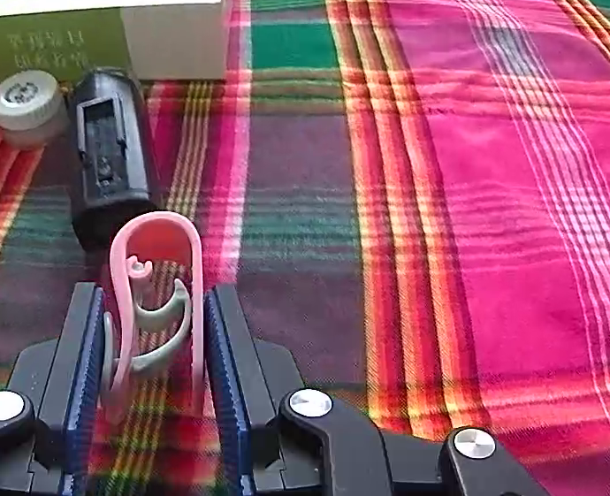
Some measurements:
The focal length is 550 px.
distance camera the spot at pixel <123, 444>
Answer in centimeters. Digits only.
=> 12.4
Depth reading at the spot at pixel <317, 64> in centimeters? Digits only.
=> 21.8
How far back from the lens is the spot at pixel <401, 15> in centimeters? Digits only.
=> 24.6
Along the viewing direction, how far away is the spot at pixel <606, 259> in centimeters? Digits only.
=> 16.7
